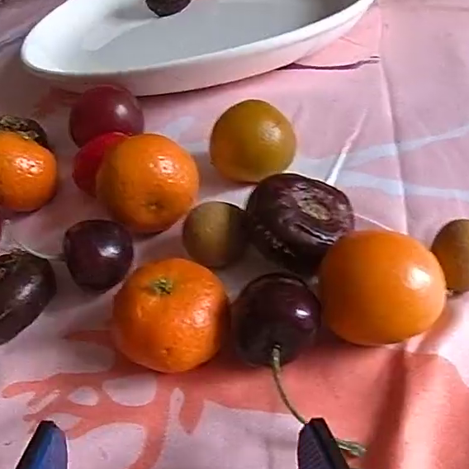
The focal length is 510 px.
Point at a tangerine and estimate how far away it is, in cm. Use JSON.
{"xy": [172, 309], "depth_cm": 15.1}
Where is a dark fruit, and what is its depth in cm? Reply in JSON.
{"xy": [7, 294], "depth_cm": 18.1}
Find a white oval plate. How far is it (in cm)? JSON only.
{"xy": [277, 3], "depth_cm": 33.2}
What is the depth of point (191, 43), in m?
0.316
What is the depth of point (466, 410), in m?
0.132
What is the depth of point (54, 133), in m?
0.285
